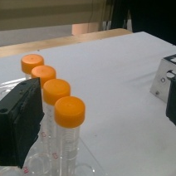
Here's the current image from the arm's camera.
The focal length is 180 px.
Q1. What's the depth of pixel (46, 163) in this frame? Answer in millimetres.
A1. Roughly 143 millimetres.

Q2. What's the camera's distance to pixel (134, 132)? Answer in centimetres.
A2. Roughly 26.8 centimetres.

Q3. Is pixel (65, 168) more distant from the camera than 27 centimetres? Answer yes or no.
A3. No.

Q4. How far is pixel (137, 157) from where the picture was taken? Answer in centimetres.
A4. Roughly 23.4 centimetres.

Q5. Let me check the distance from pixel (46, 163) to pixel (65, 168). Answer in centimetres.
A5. Roughly 1.6 centimetres.

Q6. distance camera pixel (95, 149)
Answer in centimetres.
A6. Roughly 23.8 centimetres.

